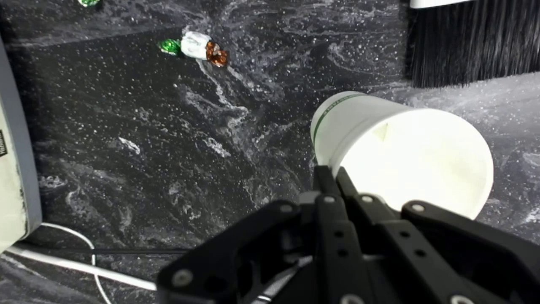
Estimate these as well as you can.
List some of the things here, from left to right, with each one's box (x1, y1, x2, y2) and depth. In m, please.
1. white plastic device: [0, 37, 42, 253], 0.315 m
2. white cable: [6, 246, 156, 291], 0.377 m
3. wrapped candy: [159, 31, 228, 67], 0.258 m
4. black bristle brush: [408, 0, 540, 88], 0.241 m

